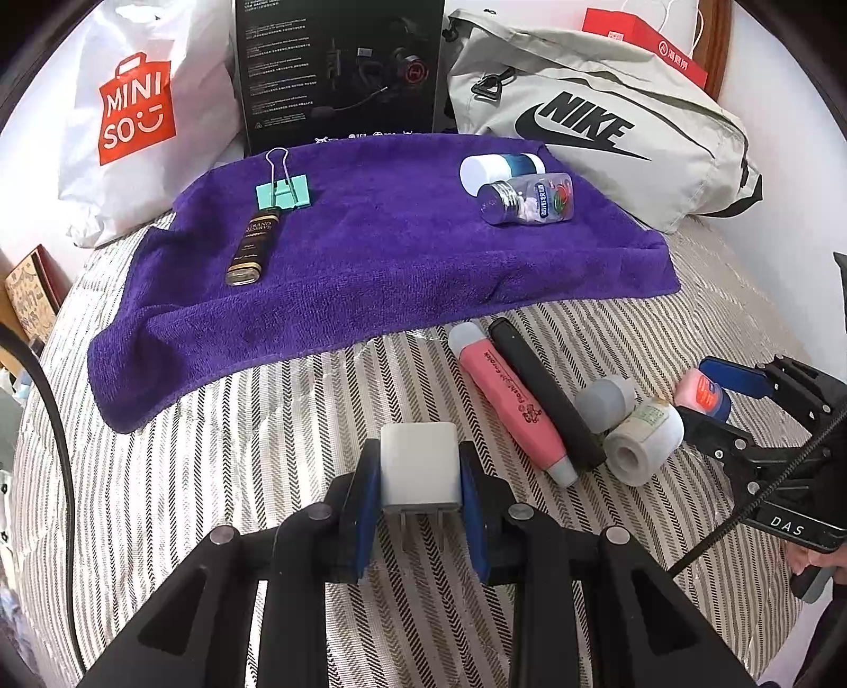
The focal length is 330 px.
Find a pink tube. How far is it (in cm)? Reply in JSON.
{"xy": [528, 424], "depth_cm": 12.5}
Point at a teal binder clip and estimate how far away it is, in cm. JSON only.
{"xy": [289, 192], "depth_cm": 21.3}
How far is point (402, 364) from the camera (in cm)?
15.1
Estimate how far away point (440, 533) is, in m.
0.111
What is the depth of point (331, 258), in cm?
18.6
